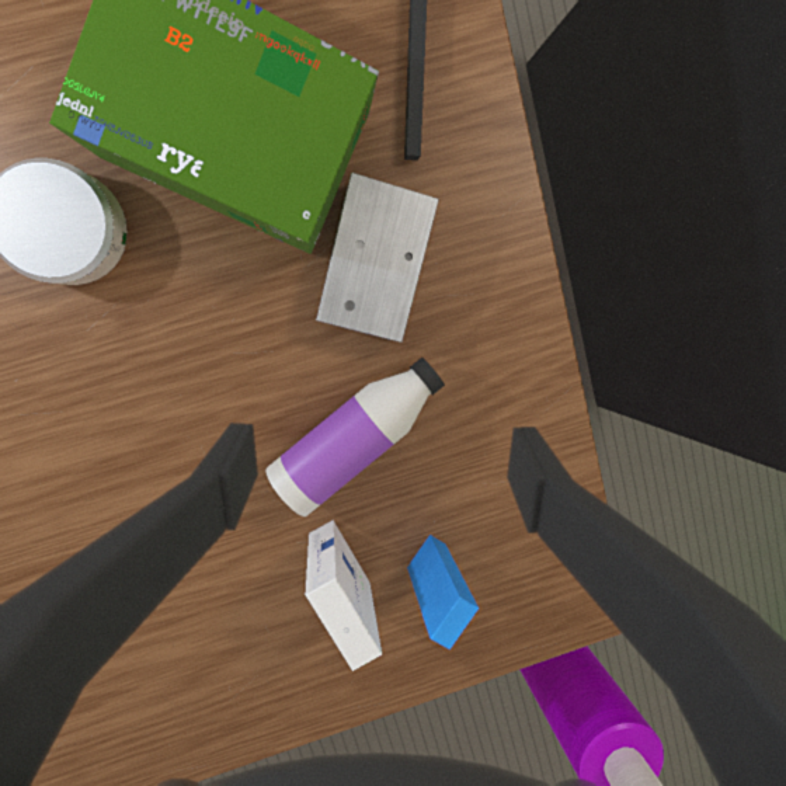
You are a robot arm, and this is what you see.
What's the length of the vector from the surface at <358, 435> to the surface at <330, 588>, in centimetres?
11.1

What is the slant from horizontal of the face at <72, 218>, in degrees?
0

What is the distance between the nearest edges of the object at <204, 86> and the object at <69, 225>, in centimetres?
1.5

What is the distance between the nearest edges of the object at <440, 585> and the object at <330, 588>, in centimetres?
3.6

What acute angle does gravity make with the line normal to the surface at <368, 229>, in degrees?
0

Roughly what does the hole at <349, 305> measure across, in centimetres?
0.8

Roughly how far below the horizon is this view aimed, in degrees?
78

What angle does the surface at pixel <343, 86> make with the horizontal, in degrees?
0

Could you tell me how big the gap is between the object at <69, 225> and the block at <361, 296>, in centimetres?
15.4

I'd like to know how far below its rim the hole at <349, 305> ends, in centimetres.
0.7

